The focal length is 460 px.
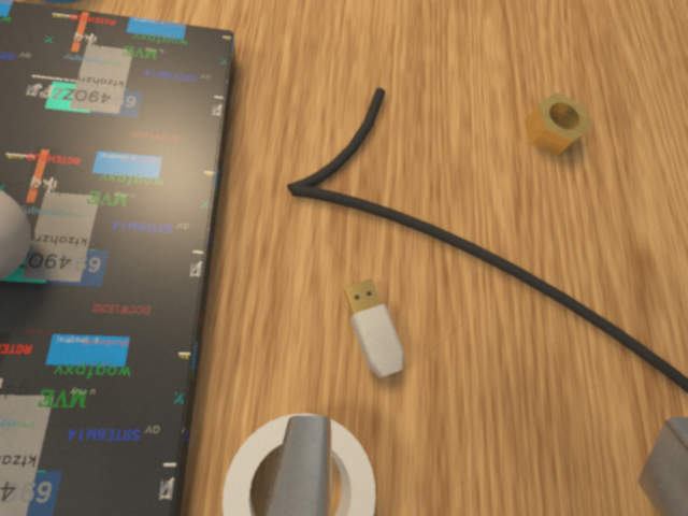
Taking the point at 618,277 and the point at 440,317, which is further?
the point at 618,277

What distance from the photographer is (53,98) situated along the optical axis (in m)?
0.182

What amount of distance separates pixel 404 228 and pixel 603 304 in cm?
9.7

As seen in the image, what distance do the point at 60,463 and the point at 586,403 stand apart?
0.193m

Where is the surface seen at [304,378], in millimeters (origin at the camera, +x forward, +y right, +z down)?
(174, -15, 46)

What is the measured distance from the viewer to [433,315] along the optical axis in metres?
0.192

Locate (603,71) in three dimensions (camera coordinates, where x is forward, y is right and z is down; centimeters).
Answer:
(26.5, 15.1, -10.8)

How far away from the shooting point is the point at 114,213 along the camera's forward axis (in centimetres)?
16.9

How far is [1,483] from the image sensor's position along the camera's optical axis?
0.133 metres

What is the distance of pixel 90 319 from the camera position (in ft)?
0.505

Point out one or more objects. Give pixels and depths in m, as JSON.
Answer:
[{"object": "USB stick", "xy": [374, 329], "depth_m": 0.175}, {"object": "nut", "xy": [563, 117], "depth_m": 0.238}]

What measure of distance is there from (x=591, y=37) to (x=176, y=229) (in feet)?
0.871

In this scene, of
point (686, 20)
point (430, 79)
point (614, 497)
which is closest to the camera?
point (614, 497)

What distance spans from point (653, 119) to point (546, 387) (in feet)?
0.569

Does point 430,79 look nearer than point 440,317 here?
No

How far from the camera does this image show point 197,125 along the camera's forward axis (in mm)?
188

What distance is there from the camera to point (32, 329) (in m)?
0.150

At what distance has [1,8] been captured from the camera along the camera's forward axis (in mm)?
194
